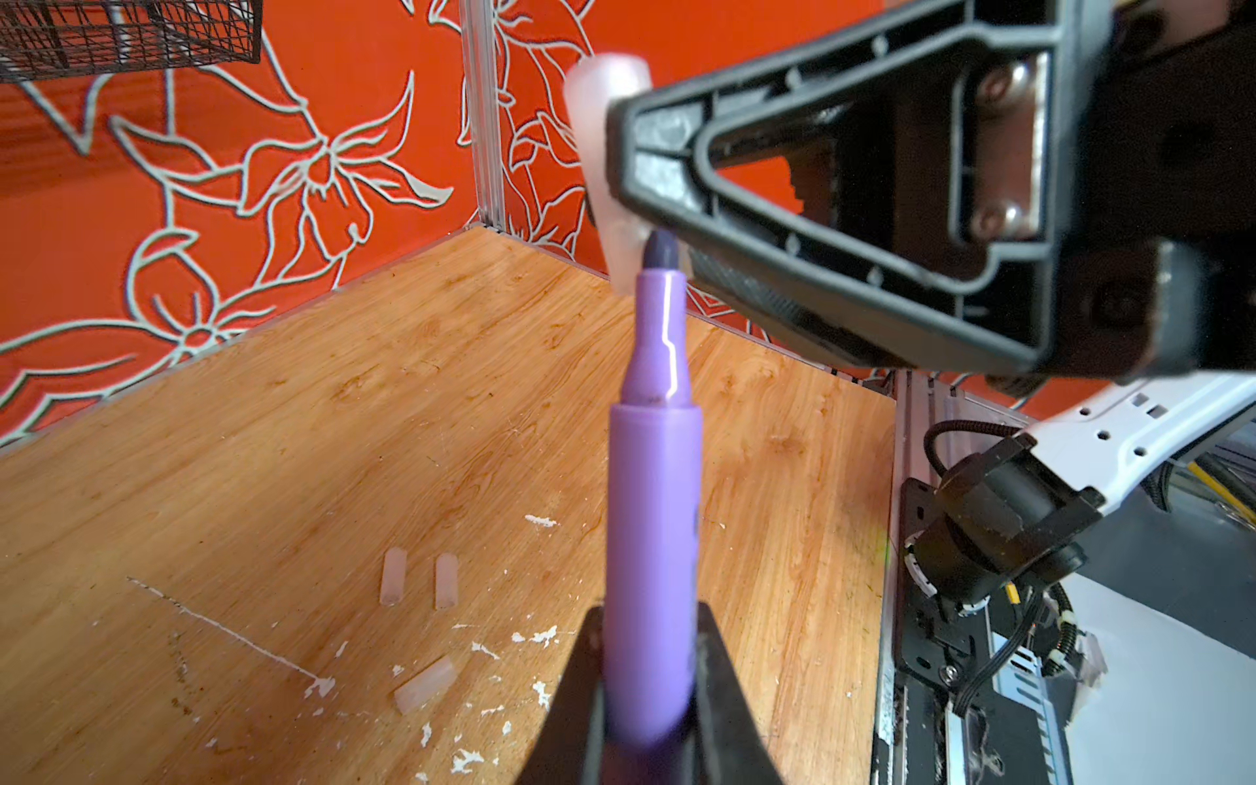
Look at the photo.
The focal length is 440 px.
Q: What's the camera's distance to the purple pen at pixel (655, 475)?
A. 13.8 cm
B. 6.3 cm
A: B
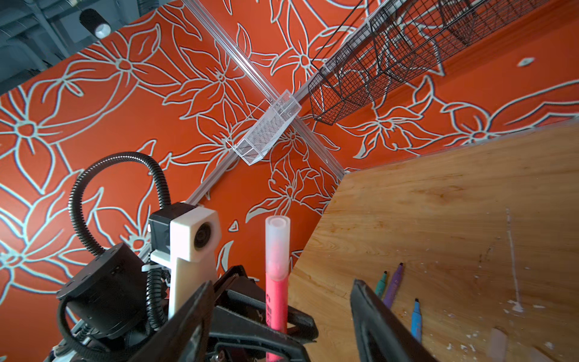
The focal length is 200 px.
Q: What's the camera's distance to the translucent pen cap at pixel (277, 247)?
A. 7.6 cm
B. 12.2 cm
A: B
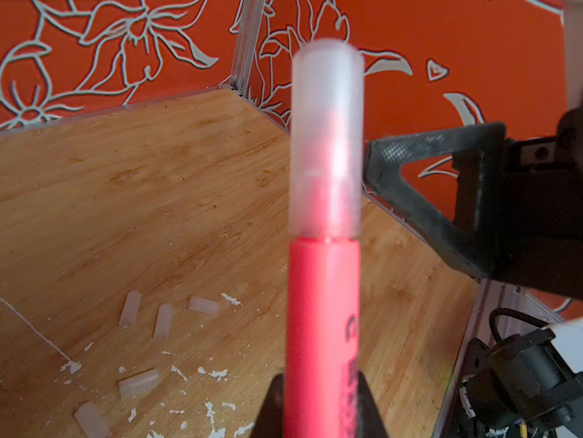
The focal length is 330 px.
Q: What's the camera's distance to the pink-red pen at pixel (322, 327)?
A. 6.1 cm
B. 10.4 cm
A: A
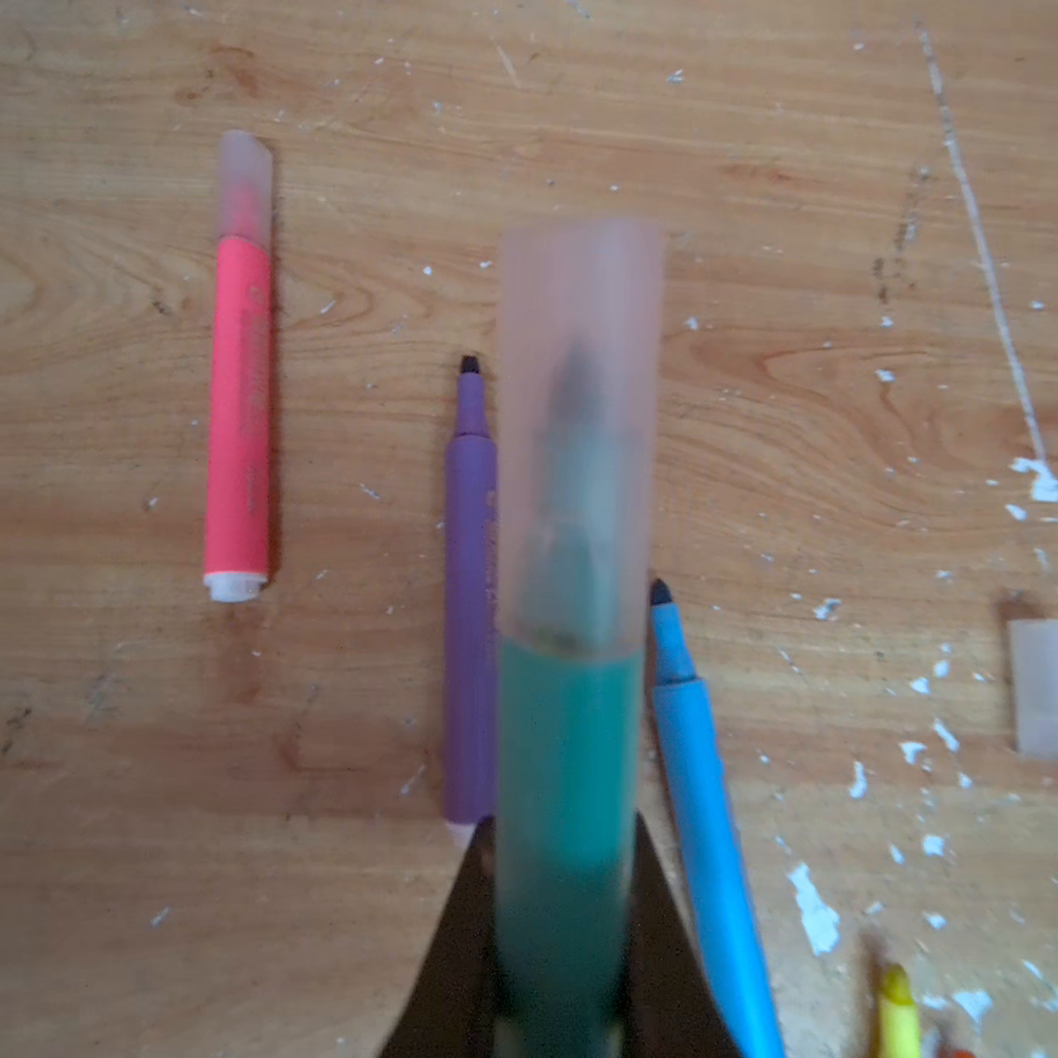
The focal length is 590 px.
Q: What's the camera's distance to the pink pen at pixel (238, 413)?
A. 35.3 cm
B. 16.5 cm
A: B
